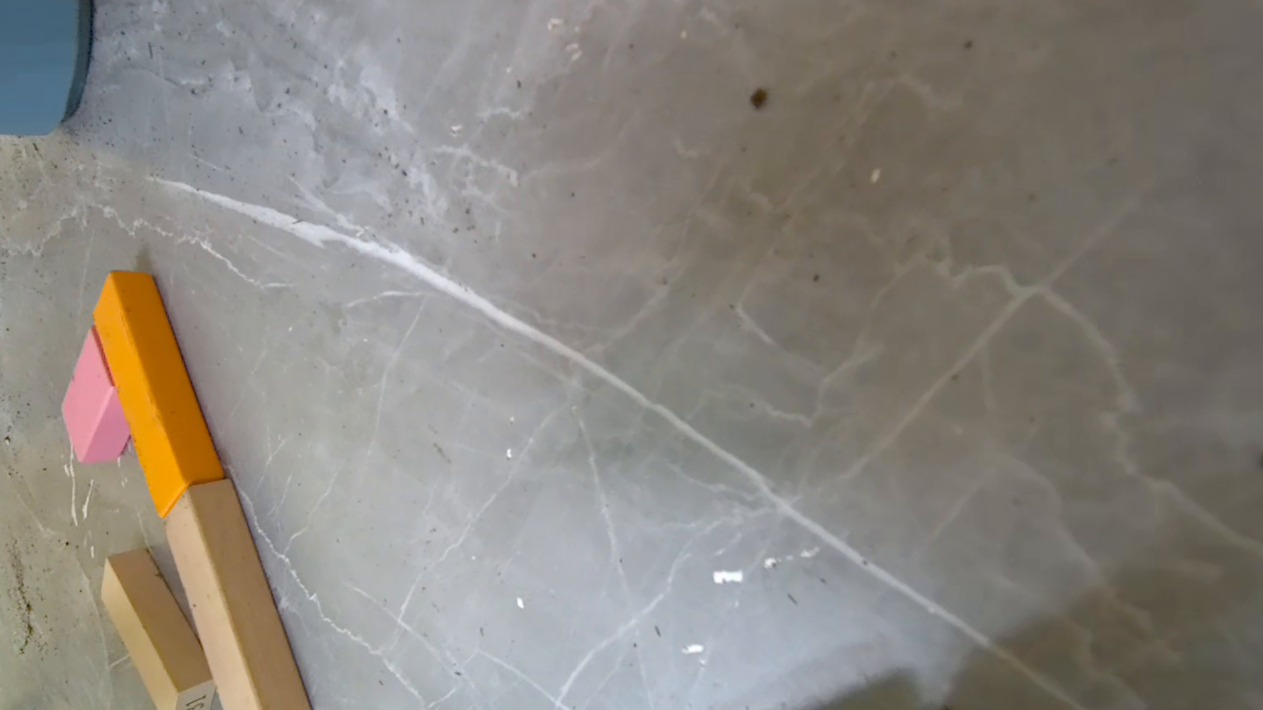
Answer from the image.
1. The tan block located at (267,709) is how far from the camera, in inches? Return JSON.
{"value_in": 7.9}
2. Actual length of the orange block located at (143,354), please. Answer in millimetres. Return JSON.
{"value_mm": 89}
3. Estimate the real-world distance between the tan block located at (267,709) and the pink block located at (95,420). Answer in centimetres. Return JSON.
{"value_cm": 15.2}
